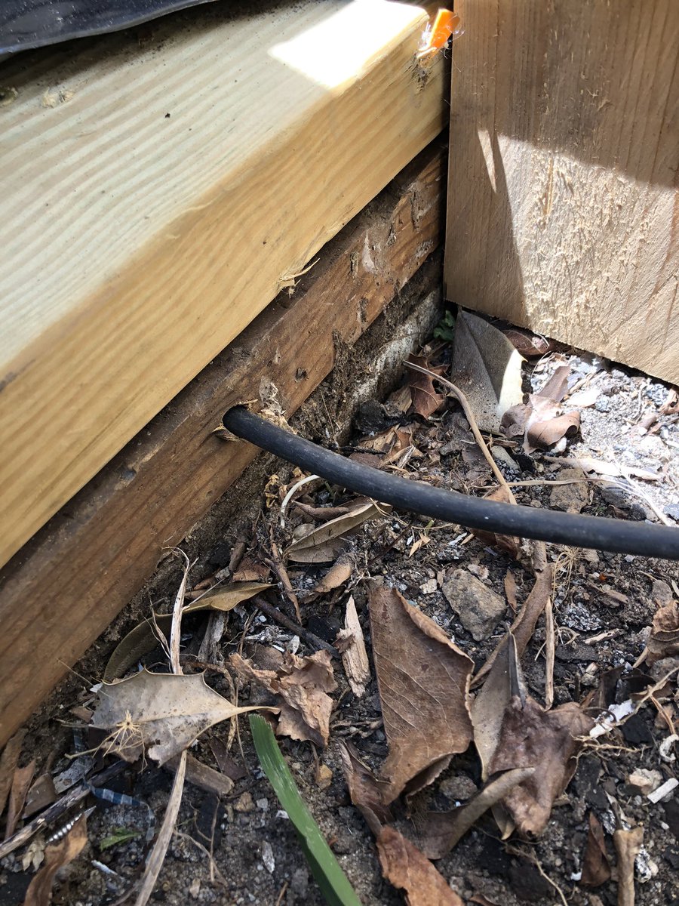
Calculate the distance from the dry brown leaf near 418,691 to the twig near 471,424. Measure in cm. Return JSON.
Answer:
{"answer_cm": 11.3}
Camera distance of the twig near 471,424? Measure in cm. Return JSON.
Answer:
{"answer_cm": 40.0}
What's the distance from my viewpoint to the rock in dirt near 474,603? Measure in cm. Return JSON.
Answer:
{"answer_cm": 34.9}
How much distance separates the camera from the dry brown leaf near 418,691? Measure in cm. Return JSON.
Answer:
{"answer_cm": 32.5}
